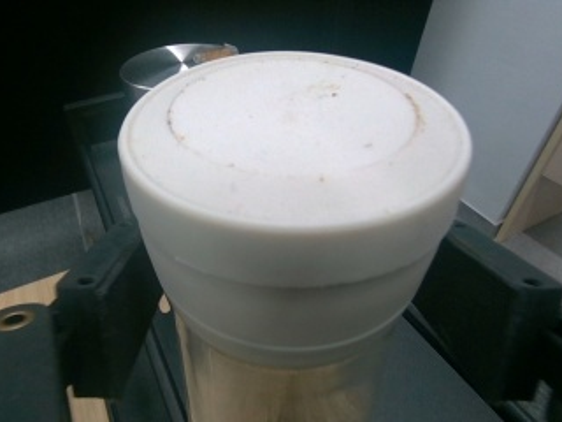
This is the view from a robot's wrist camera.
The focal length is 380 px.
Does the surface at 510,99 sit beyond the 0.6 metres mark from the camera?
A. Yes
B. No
A. Yes
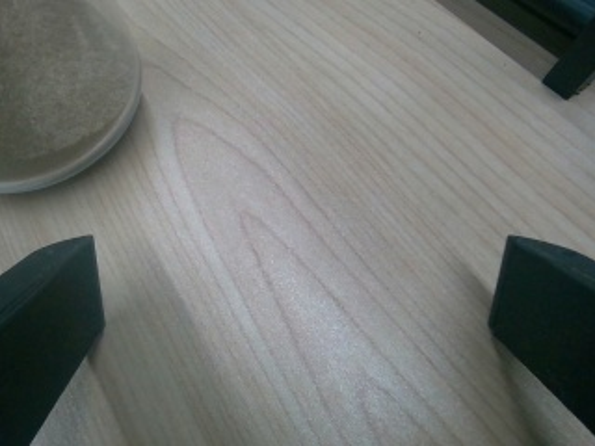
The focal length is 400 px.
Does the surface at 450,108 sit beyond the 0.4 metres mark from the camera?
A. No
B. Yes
A. No
